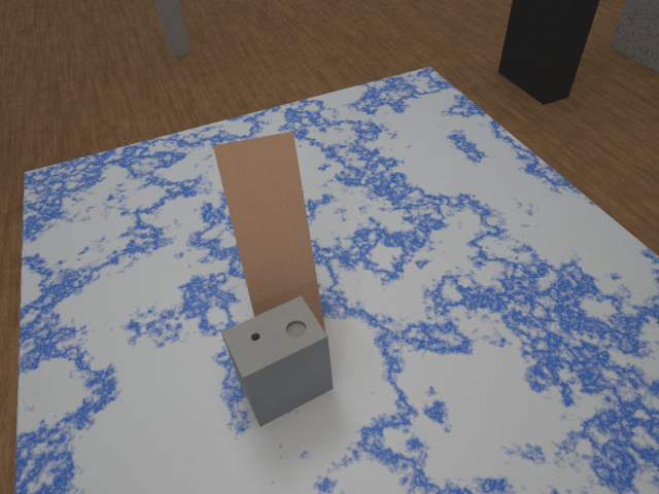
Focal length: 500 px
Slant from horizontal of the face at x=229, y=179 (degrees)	72
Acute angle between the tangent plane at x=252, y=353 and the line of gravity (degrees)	90
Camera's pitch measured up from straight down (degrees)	44
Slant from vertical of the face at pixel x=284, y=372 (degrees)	0
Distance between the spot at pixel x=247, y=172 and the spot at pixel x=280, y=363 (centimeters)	14
